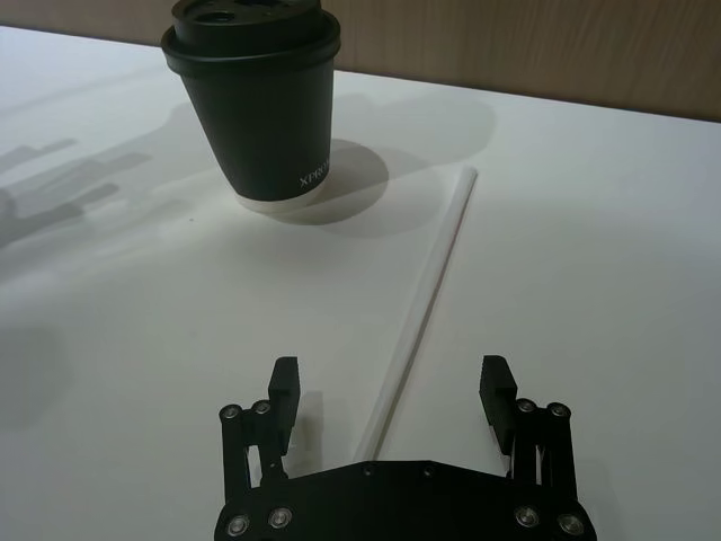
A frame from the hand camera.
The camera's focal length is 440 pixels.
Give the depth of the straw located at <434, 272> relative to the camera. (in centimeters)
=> 23.8
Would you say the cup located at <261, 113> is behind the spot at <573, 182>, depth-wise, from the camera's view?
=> no
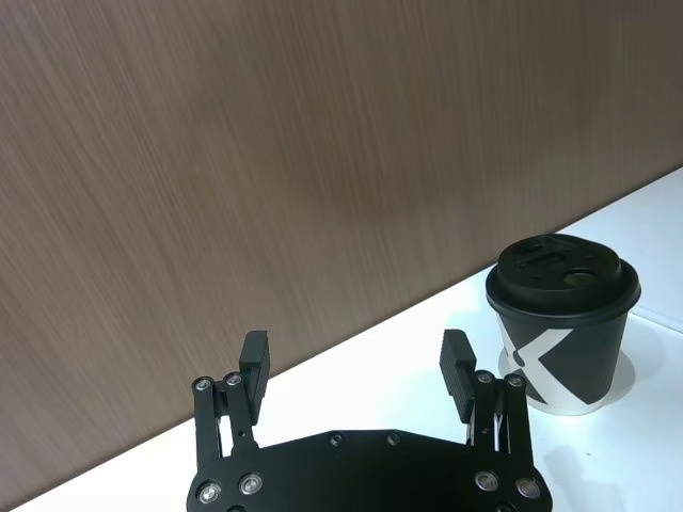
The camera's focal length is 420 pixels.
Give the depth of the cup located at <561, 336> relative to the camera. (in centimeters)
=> 25.0
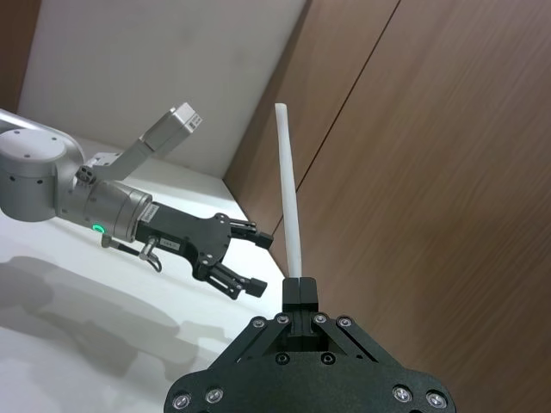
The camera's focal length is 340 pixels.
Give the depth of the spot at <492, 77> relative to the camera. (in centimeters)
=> 43.3
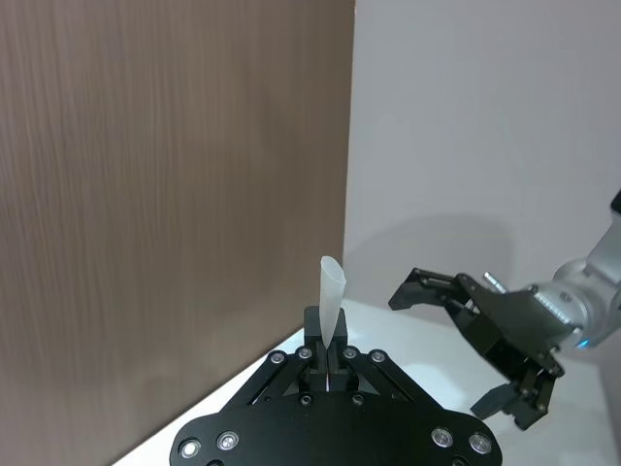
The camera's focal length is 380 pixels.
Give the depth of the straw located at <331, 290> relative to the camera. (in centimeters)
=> 16.0
